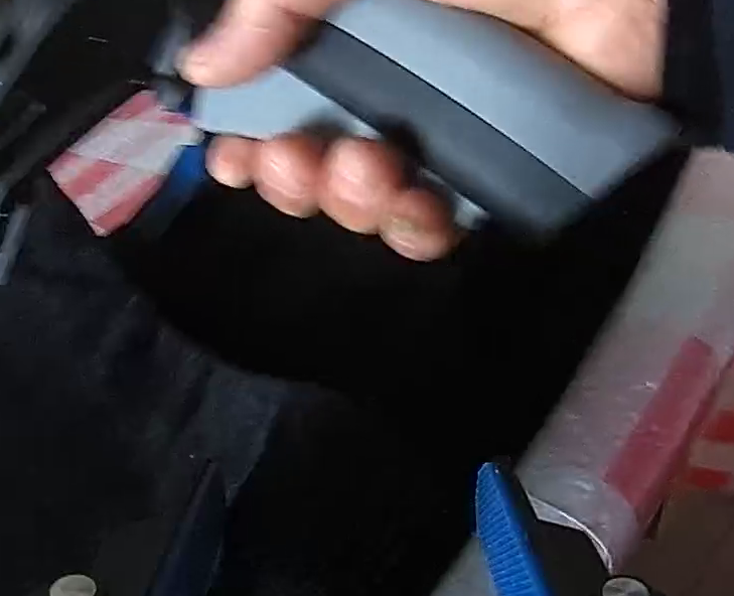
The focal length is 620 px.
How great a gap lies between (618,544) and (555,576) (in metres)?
0.08

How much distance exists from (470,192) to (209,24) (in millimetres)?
79

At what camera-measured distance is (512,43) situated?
12.4 centimetres

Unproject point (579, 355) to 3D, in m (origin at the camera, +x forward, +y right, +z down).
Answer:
(0.187, 0.067, 0.018)

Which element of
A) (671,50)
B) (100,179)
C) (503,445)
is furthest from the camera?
(100,179)

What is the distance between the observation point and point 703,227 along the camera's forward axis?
0.21 m

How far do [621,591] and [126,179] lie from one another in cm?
42.4

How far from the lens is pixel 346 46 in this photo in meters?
0.14

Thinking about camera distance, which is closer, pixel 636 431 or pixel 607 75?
pixel 607 75

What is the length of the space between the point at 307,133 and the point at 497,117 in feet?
0.18

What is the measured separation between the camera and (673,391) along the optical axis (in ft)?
0.55

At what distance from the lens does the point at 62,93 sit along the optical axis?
164 millimetres

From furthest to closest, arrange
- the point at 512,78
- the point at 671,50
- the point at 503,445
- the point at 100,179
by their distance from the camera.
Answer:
the point at 100,179 → the point at 503,445 → the point at 512,78 → the point at 671,50

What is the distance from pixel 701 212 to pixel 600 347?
81 millimetres

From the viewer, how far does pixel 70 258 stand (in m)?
0.24

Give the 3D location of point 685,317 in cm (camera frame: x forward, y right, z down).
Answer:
(18.4, 10.4, 0.6)

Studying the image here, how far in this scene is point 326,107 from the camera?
0.502ft

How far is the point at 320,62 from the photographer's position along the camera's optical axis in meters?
0.15

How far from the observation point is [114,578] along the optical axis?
7.5 cm

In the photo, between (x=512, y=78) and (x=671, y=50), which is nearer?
(x=671, y=50)

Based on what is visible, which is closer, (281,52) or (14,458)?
(281,52)

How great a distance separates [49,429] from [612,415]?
0.19 m

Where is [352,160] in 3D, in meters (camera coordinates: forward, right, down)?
(0.148, -0.003, -0.033)
